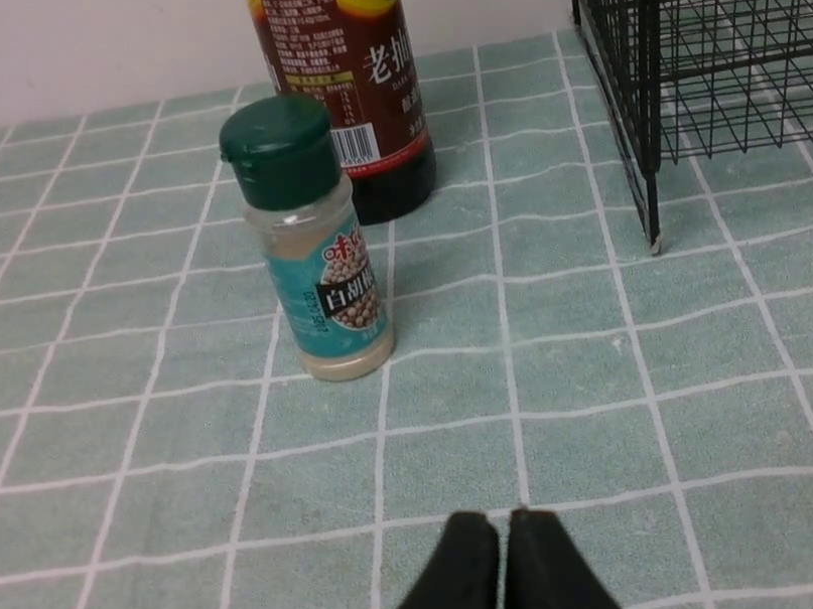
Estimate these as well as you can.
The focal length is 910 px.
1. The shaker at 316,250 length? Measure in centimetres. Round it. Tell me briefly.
Somewhere around 11 cm.
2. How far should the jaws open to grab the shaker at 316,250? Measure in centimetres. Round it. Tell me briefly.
The shaker at 316,250: about 3 cm.
